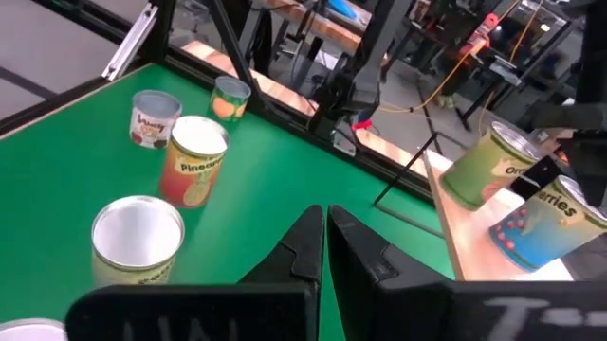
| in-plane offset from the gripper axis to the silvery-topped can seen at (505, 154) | 23.0 cm to the right, 5.7 cm down. |
